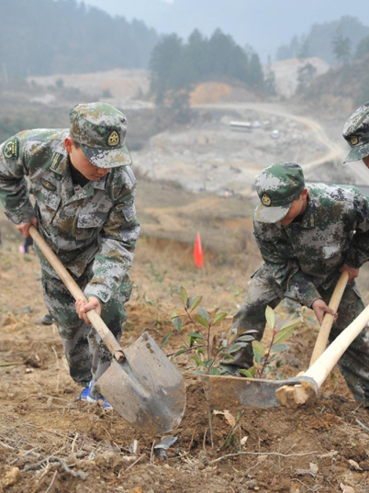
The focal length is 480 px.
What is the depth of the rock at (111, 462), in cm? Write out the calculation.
Endpoints: (95, 457), (124, 464)
Actual span ≈ 13.0 cm
Span in the image = √((124 - 95)² + (464 - 457)²) = 30 px
Distance from the camera = focal length × actual span / span in the image = 480 × 13.0 / 30 = 208.0 cm
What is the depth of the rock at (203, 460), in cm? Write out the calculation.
Endpoints: (201, 449), (202, 469)
Actual span ≈ 9.2 cm
Span in the image = √((202 - 201)² + (469 - 449)²) = 20 px
Distance from the camera = focal length × actual span / span in the image = 480 × 9.2 / 20 = 220.8 cm
